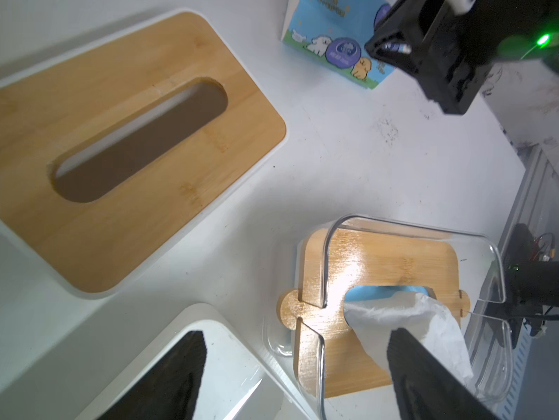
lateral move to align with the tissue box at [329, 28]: right by 3.3 centimeters
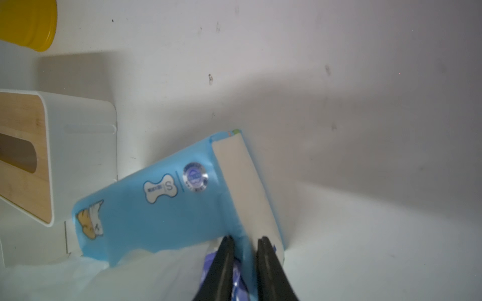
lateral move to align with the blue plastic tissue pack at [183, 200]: left by 3.5 centimeters
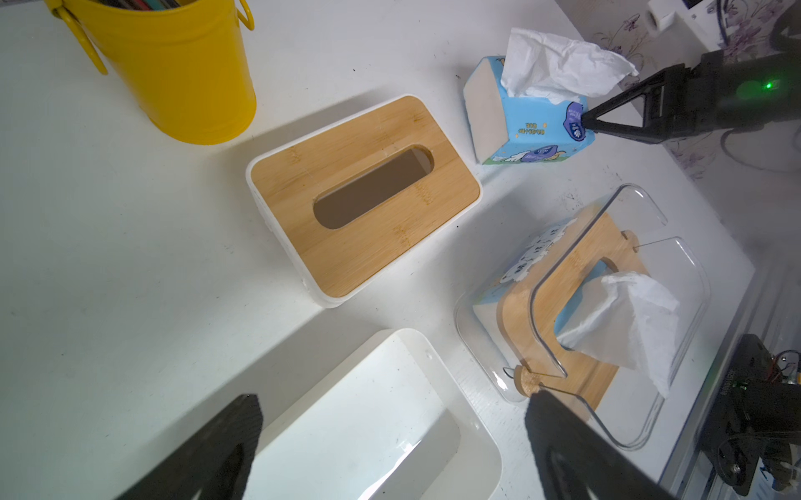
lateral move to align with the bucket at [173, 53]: left by 13.9 centimeters
